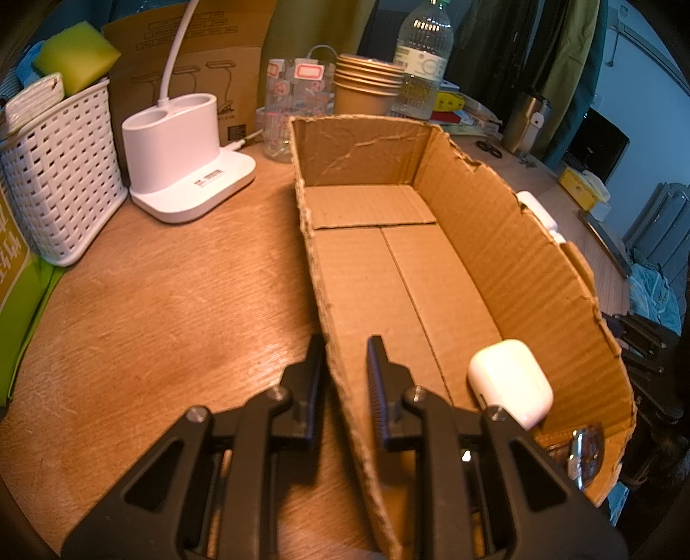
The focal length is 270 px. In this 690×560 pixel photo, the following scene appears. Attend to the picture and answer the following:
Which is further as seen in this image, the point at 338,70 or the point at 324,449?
the point at 338,70

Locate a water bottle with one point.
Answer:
(423, 60)

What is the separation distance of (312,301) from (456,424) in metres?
0.101

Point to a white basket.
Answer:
(56,172)

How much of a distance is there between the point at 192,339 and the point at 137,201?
5.48 inches

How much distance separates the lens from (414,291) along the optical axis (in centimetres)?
16.2

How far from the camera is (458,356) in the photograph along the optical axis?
0.451ft

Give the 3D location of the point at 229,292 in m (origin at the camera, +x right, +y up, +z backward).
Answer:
(-0.064, -0.008, -0.141)

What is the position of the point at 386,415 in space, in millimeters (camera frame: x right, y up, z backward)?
(13, -42, -73)

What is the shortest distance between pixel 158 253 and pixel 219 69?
18.6cm

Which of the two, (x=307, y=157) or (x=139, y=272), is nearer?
(x=139, y=272)

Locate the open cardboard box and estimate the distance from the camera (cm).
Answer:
(509, 259), 14.3 cm

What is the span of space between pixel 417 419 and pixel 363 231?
0.142 meters

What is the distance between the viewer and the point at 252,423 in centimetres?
6.2

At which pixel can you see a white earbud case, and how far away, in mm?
(511, 381), 105 mm

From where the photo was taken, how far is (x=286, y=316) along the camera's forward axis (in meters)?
0.138

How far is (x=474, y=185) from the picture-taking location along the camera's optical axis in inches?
6.47

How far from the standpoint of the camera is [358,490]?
8.9 centimetres

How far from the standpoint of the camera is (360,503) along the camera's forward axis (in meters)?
0.085

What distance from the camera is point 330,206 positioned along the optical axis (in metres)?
0.200

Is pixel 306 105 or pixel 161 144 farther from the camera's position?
pixel 306 105
